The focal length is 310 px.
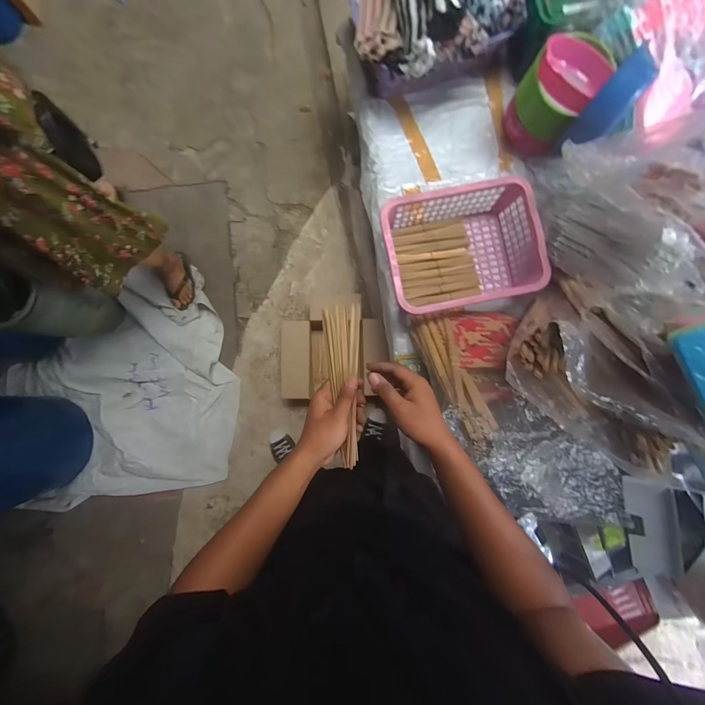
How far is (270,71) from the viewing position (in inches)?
54.85

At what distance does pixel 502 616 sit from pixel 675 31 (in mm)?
1230

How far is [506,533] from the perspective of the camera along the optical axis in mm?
373

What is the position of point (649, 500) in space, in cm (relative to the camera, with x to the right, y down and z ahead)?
(51.0, 25.3, 53.6)

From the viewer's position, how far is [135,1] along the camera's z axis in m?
1.381

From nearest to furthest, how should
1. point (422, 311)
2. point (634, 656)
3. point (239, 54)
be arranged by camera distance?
point (422, 311) < point (634, 656) < point (239, 54)

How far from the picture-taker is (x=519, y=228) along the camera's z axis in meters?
0.865

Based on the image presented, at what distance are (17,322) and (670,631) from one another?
8.307 feet

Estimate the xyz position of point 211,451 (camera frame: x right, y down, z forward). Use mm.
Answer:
(-568, 396, 1256)

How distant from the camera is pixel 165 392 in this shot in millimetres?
1252

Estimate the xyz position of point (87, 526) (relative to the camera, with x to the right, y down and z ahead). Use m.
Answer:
(-1.001, 0.658, 1.182)

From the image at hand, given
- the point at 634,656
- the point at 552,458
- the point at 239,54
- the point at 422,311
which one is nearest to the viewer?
the point at 552,458

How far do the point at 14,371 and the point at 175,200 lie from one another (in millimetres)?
917

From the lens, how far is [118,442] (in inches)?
45.84

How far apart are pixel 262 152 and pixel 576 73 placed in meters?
1.131

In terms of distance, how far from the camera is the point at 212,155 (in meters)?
1.374

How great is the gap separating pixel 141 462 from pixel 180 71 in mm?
1646

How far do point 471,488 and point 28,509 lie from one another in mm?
1581

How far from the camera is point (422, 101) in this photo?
3.117 feet

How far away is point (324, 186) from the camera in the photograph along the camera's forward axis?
4.516 feet

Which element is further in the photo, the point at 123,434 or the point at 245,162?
the point at 245,162

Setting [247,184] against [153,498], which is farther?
[247,184]

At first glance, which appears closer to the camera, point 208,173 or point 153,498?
point 153,498
